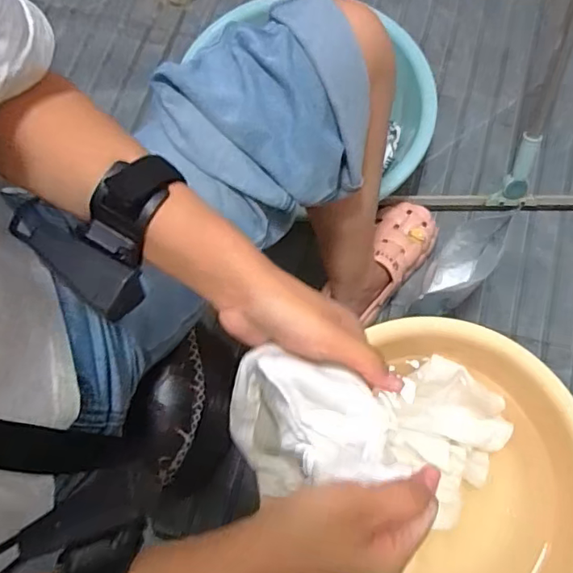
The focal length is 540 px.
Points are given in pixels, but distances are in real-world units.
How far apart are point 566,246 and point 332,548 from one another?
2.362 feet

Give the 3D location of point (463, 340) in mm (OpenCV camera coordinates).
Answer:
(181, 54, 527)

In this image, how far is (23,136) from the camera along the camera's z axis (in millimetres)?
323

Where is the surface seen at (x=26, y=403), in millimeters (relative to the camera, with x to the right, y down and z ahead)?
(-162, 73, 358)

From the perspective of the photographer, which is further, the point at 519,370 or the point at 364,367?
the point at 519,370

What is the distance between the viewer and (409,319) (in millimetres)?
534

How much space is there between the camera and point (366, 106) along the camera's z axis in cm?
48.0

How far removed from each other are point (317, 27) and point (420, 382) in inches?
14.77

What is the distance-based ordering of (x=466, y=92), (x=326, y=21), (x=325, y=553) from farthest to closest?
(x=466, y=92), (x=326, y=21), (x=325, y=553)

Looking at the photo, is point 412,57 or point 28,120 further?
point 412,57

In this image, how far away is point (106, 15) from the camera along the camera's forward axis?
3.363ft

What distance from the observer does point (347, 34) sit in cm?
45.1

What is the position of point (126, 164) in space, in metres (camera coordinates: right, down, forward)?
(-0.094, -0.074, 0.330)

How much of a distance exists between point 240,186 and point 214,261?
0.510 feet

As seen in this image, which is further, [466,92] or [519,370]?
[466,92]

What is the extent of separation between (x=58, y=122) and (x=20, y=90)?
2.4 centimetres

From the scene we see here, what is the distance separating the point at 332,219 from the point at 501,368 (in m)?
0.244

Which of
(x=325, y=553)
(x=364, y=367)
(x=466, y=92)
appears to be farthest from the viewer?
(x=466, y=92)

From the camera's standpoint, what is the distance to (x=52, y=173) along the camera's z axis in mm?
331

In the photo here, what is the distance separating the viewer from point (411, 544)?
282 mm

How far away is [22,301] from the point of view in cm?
36.3

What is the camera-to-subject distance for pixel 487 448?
1.824 ft
